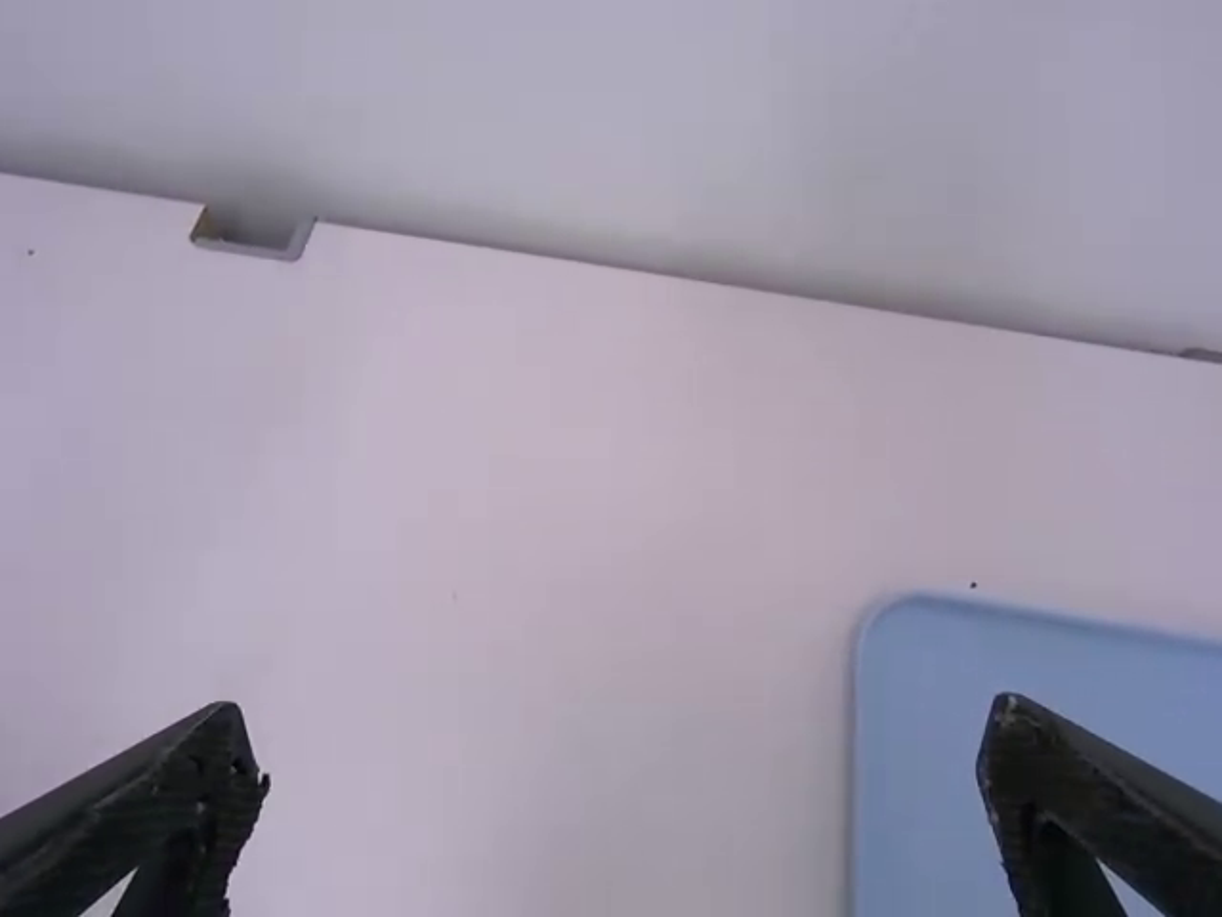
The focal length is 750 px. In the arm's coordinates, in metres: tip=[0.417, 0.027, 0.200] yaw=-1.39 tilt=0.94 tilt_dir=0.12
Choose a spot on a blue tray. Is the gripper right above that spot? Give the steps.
Blue tray: pixel (936, 658)
Where the gripper would land: (578, 821)
Gap right in the picture ≈ 0.165 m
Gap up in the picture ≈ 0.068 m
Picture right, in the arm's axes = (cos(yaw), sin(yaw)) = (cos(-1.39), sin(-1.39)) = (0.180, -0.984)
Picture up, in the arm's axes = (-sin(yaw), cos(yaw)) = (0.984, 0.180)
Move = gap right · picture right + gap up · picture up = 0.165 · (0.180, -0.984) + 0.068 · (0.984, 0.180) = (0.097, -0.150) m
New position = tip + move = (0.417, 0.027) + (0.097, -0.150) = (0.514, -0.123) m
Length of the move = √(0.097² + (-0.150)²) = 0.179 m
Lined up (within 0.02 m)? 0.179 ≥ 0.02, so no
